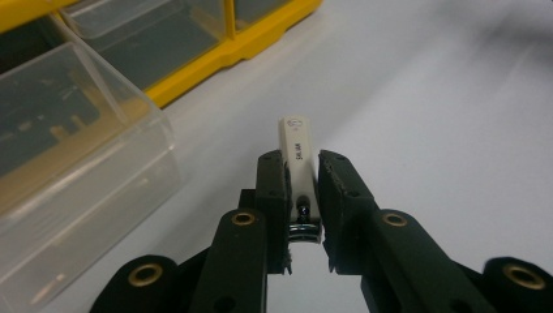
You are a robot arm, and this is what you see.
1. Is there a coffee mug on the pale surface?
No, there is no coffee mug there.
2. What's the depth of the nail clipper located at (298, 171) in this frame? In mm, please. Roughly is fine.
107 millimeters.
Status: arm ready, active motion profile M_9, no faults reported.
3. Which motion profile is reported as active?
M_9
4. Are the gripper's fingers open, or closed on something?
Closed on an object
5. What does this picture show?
A black gripper is over a pale surface with a small silvery nail clipper between its fingers, near clear plastic drawers with a yellow frame.
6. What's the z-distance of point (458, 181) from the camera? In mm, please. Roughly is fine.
238 millimeters.
